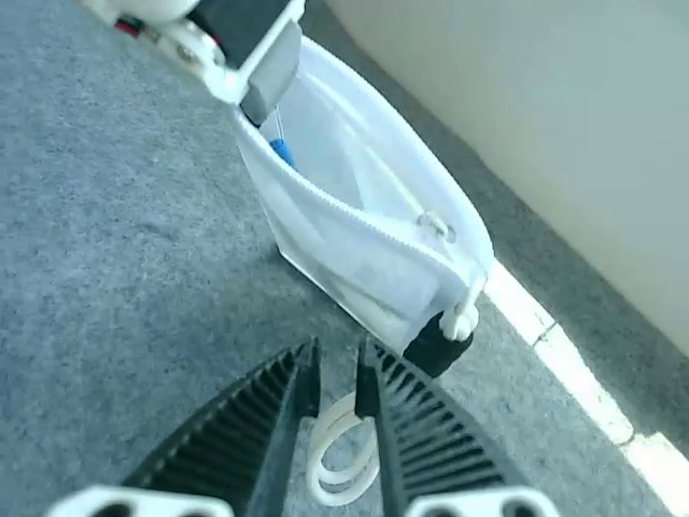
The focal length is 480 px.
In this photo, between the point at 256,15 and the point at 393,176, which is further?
the point at 393,176

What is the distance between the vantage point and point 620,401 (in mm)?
380

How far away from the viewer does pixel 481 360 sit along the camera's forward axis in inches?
14.33

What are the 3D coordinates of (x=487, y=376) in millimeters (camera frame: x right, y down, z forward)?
(95, 86, 355)

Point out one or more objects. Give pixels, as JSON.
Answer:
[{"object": "mesh", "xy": [355, 214]}, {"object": "blue pen", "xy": [282, 151]}]

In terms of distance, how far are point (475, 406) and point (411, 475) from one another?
0.271m

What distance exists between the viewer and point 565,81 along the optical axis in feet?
1.486

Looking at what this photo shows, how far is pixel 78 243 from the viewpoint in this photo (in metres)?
0.321

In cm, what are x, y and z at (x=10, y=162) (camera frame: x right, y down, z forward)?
(-24.8, -6.9, 34.7)

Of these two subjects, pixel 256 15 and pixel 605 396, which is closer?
pixel 256 15

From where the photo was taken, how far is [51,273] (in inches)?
11.91

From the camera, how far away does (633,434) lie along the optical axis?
364mm

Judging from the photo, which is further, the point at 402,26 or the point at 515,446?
the point at 402,26

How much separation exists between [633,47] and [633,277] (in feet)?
0.663

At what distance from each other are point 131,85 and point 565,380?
0.449m

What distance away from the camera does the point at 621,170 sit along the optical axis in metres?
0.438

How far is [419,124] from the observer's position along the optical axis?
1.825 ft
